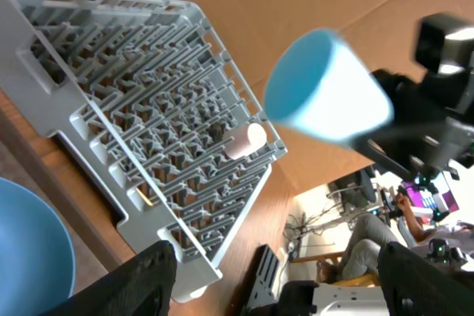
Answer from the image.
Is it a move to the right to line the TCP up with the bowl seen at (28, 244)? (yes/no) no
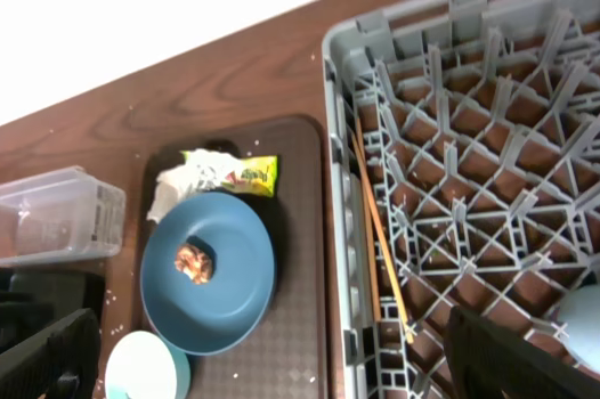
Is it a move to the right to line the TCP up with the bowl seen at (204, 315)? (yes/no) no
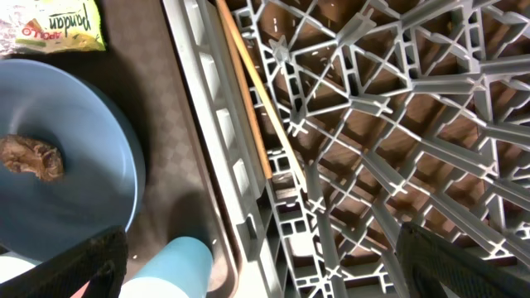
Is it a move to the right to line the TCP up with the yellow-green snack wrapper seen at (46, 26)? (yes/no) no
